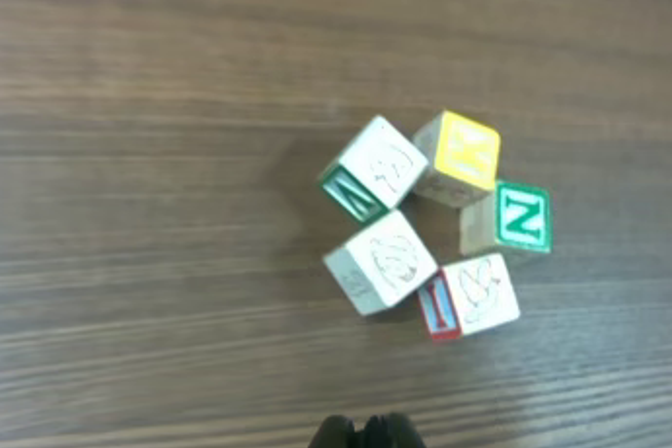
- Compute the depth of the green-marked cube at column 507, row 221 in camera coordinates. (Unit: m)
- approximately 0.28m
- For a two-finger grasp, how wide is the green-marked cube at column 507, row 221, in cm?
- approximately 4cm
